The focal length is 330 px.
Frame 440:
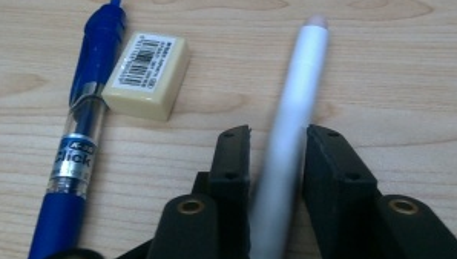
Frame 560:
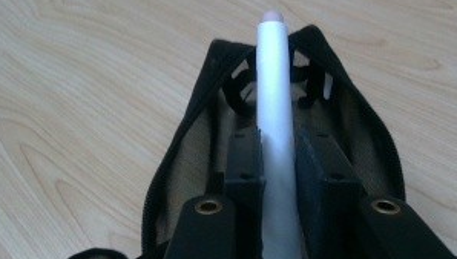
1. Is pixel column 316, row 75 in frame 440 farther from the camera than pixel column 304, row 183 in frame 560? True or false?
True
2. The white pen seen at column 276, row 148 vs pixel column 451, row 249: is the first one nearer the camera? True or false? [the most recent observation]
True
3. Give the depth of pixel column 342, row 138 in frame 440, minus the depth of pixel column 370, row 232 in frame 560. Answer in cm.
2.2 centimetres
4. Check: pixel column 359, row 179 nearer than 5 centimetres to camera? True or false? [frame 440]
False
